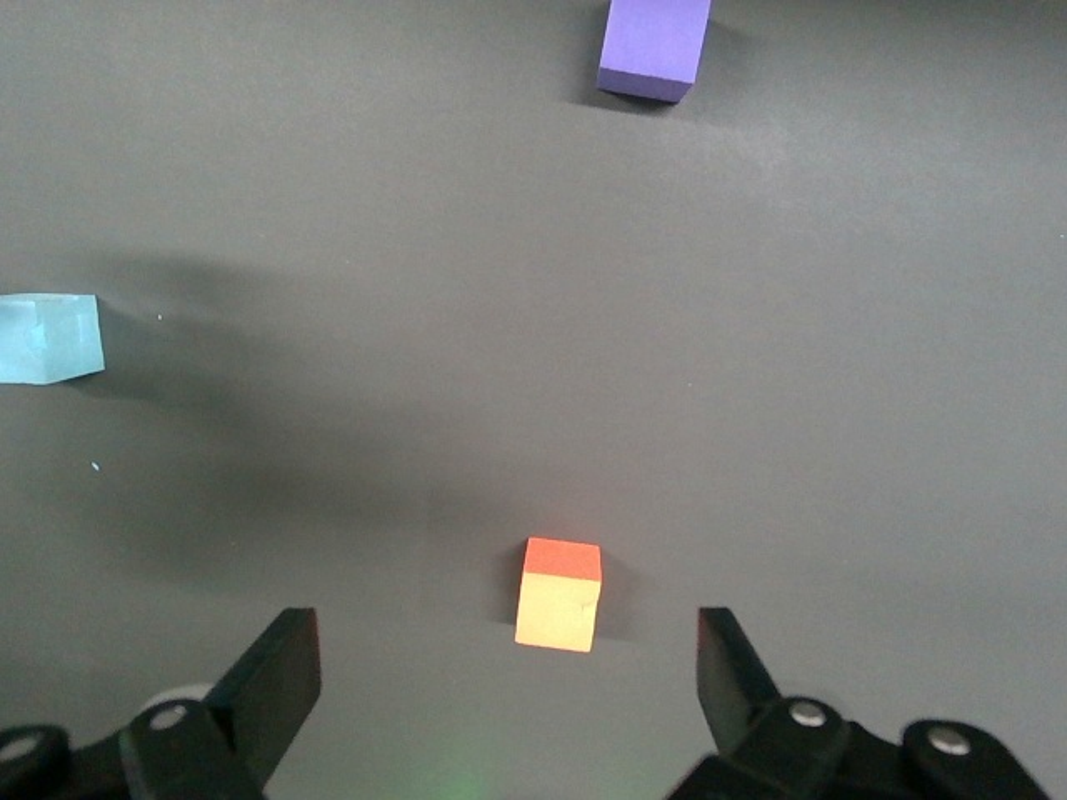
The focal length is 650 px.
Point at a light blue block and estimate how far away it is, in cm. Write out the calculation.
Pixel: (50, 332)
Edge pixels: (52, 294), (52, 382)
Size in the image = 382 - 294 = 88 px
True size ≈ 6.7 cm
Depth = focal length * true size / size in the image = 650 * 6.7 / 88 = 49.5 cm
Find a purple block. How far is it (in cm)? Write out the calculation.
Pixel: (654, 37)
Edge pixels: (606, 36), (699, 53)
Size in the image = sqrt((699 - 606)^2 + (53 - 36)^2) = 95 px
True size ≈ 5.9 cm
Depth = focal length * true size / size in the image = 650 * 5.9 / 95 = 40.4 cm
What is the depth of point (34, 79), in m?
0.48
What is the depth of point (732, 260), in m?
0.48
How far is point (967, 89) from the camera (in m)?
0.45
